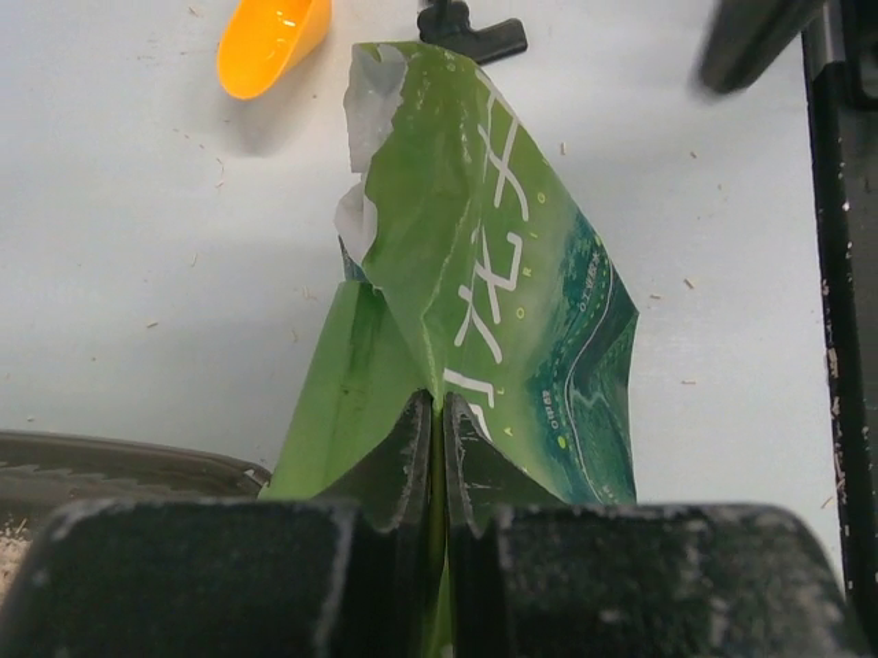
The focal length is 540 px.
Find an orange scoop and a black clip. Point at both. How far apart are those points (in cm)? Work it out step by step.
Orange scoop: at (269, 34), depth ~ 38.2 cm
Black clip: at (443, 23), depth ~ 36.9 cm
Difference across the image ~ 12.5 cm
Depth difference = 38.2 - 36.9 = 1.3 cm
Distance = sqrt(difference across the image**2 + depth difference**2) = sqrt(12.5**2 + 1.3**2) = 12.6 cm
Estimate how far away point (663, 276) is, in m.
0.334
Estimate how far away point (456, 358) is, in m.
0.164
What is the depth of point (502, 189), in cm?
18.6
